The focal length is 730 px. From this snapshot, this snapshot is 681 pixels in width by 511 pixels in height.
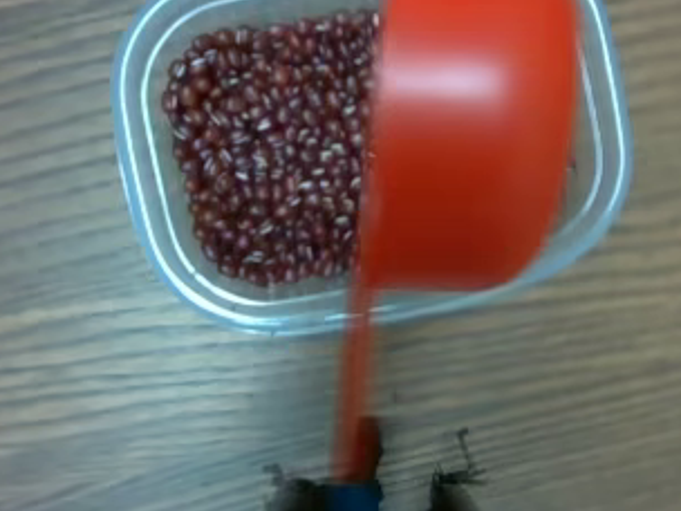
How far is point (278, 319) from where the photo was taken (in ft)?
0.75

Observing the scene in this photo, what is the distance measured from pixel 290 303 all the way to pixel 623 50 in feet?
0.61

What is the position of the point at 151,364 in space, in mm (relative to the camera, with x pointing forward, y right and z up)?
(298, -75, -44)

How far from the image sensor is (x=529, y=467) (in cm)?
30.5

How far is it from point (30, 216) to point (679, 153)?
0.27 metres

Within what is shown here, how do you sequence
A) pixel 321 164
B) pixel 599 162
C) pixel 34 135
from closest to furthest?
1. pixel 599 162
2. pixel 321 164
3. pixel 34 135

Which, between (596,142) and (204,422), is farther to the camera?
(204,422)

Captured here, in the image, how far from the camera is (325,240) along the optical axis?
10.51 inches

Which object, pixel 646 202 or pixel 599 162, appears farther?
pixel 646 202

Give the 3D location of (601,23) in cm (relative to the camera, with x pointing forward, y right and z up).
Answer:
(22.7, 8.4, 7.4)

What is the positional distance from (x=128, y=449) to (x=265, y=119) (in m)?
0.14

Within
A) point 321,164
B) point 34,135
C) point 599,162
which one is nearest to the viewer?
point 599,162

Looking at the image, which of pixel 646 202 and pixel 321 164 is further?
pixel 646 202

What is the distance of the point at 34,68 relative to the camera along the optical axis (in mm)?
294

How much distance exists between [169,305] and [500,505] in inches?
6.36

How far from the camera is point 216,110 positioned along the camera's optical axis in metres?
0.25

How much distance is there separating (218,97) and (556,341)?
0.17 m

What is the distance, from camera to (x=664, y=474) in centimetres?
30.7

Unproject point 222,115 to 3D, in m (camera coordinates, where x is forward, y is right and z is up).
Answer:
(0.252, -0.040, 0.048)

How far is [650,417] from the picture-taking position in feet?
1.00

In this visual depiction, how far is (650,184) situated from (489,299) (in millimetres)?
86

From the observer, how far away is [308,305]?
0.757ft

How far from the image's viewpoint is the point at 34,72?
0.965 ft
